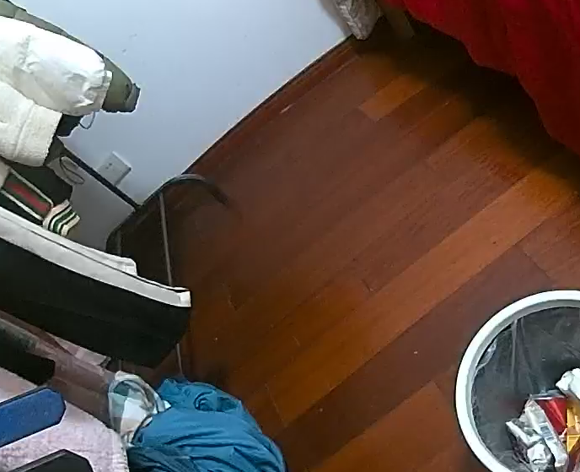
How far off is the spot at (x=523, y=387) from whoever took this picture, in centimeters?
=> 66.2 cm.
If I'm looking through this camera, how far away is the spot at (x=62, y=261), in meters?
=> 0.771 m.
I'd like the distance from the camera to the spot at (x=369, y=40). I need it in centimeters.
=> 163.8 cm.
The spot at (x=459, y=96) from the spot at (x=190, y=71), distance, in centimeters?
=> 79.4 cm.
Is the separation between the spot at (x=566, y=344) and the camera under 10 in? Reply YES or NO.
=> NO.
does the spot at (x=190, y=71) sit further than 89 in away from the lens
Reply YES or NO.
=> NO.
